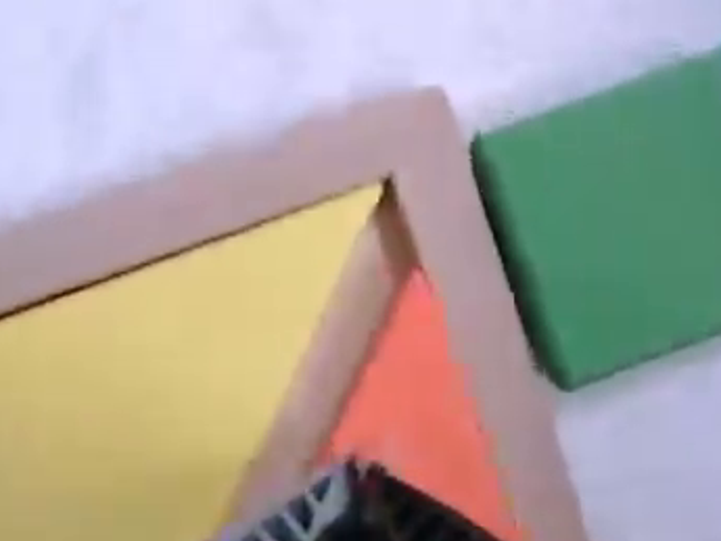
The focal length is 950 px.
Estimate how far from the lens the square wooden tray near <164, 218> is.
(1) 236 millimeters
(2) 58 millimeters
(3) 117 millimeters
3
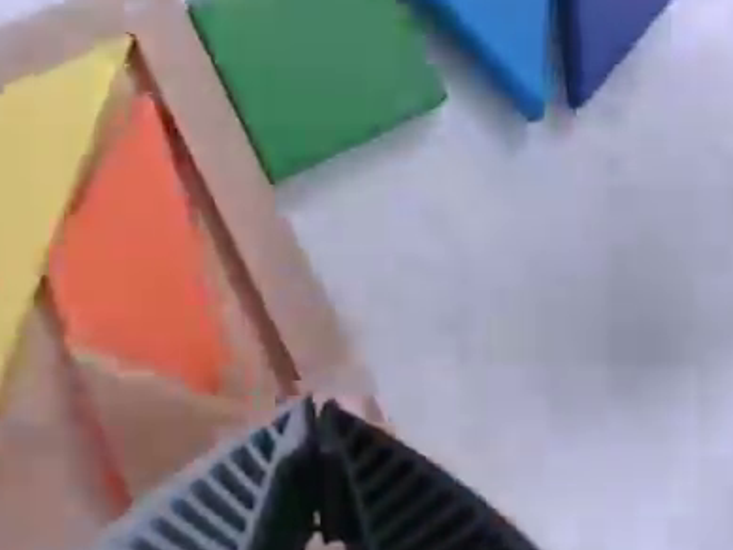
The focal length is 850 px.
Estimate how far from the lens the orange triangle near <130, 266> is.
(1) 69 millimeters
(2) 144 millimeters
2
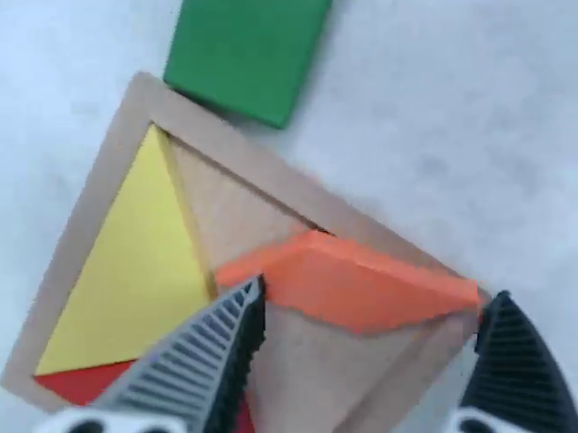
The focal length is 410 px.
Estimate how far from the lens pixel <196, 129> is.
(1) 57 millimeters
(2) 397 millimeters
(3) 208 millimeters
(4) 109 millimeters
4
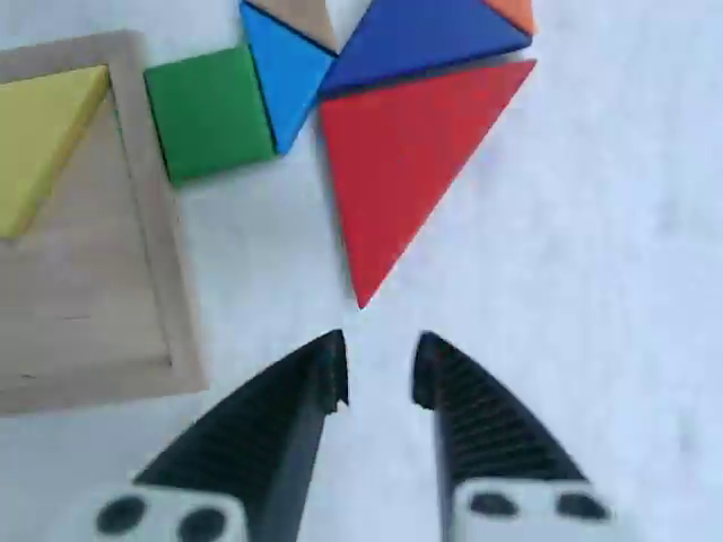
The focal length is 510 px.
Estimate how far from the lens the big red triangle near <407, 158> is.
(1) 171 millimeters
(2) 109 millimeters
1
